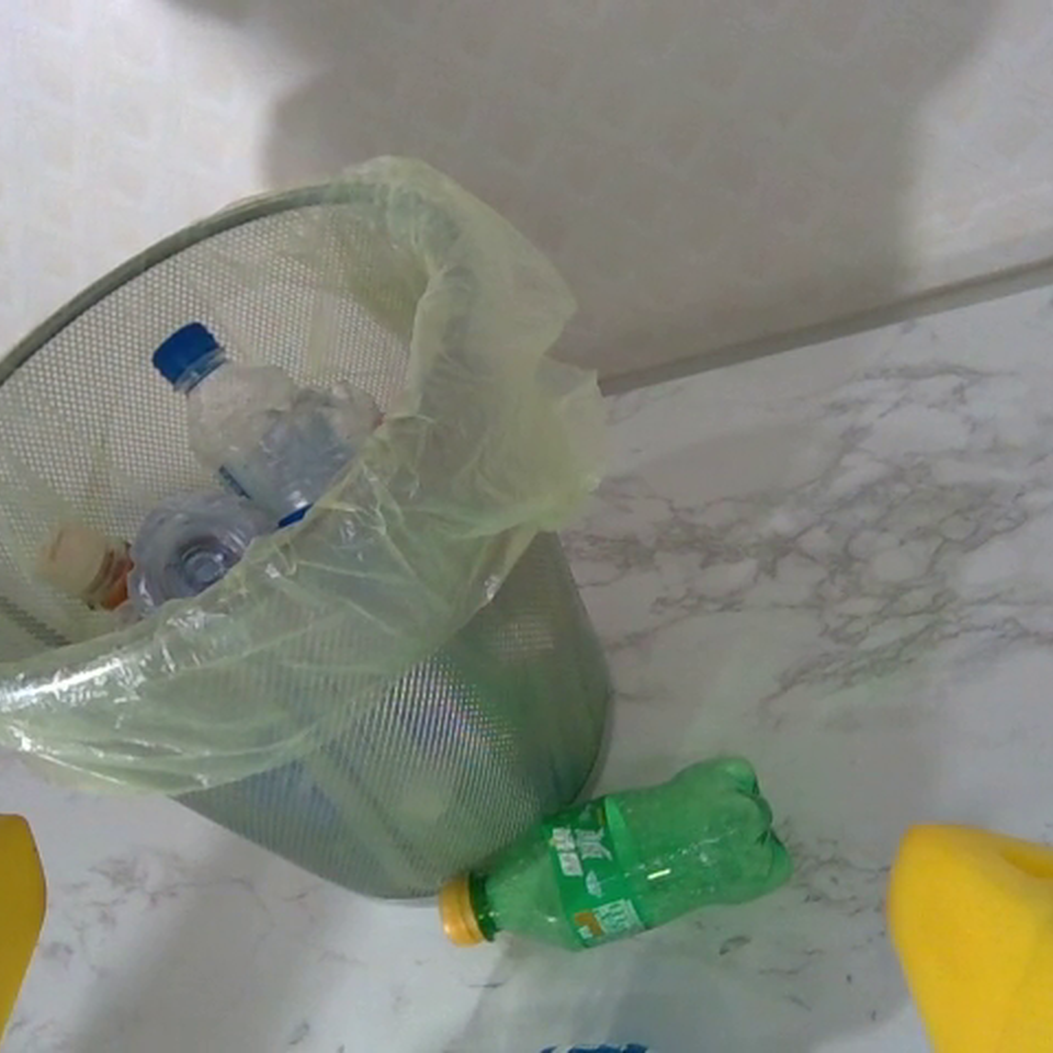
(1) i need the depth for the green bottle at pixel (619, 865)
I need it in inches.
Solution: 14.7 inches.
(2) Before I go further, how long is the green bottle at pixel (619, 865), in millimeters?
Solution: 158 millimeters.
